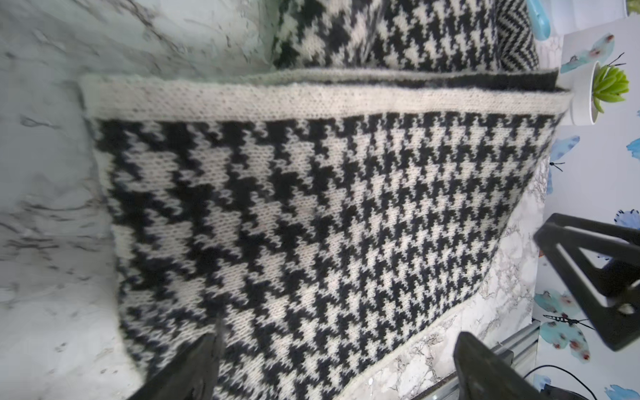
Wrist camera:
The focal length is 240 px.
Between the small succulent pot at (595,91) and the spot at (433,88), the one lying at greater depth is the small succulent pot at (595,91).
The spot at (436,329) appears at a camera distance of 30.6 centimetres.
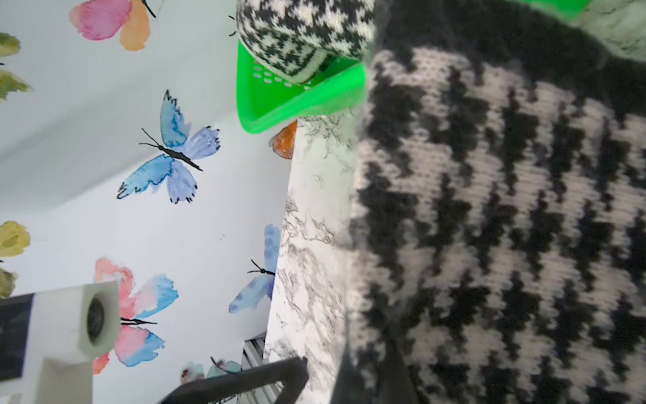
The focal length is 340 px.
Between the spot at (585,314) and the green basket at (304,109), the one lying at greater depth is the green basket at (304,109).
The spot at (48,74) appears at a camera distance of 40.3 centimetres.
